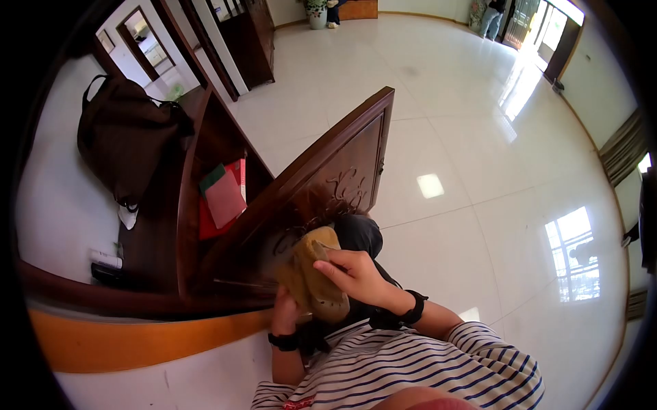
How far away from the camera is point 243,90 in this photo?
5.582 feet

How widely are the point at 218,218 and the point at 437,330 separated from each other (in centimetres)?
80.5

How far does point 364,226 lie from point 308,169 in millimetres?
292

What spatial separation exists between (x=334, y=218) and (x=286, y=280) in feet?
1.30

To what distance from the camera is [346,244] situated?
622 mm

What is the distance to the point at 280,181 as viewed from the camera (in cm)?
36.2

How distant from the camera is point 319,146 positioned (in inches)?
15.22

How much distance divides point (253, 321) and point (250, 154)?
0.70 m

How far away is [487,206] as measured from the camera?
5.661ft

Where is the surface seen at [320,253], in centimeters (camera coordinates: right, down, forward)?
(-2.2, 4.8, 29.9)

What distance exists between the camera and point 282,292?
1.172 ft

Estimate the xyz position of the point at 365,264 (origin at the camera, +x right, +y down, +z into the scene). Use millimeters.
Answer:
(44, 65, 296)

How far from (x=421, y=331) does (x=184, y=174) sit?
584 mm

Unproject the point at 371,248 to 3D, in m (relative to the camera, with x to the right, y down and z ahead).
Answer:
(0.104, 0.081, 0.598)

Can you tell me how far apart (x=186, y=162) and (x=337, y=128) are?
34.8cm

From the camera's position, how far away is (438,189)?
364.3 centimetres

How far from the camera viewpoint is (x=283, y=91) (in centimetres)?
182.9

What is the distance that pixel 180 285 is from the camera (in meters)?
0.29
